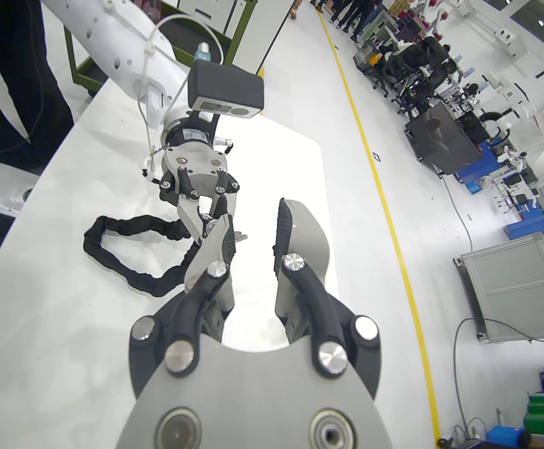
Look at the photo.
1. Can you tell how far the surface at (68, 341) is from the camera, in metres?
It's roughly 0.25 m from the lens.
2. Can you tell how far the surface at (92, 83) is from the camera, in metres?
It's roughly 0.83 m from the lens.
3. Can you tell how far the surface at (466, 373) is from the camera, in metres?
It's roughly 1.64 m from the lens.
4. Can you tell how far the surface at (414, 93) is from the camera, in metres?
It's roughly 4.04 m from the lens.
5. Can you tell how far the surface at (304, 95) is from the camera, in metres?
It's roughly 2.20 m from the lens.
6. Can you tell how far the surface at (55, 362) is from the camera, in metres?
It's roughly 0.23 m from the lens.
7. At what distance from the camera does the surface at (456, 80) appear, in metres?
It's about 4.20 m away.
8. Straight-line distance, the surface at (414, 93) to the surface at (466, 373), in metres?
4.88 m
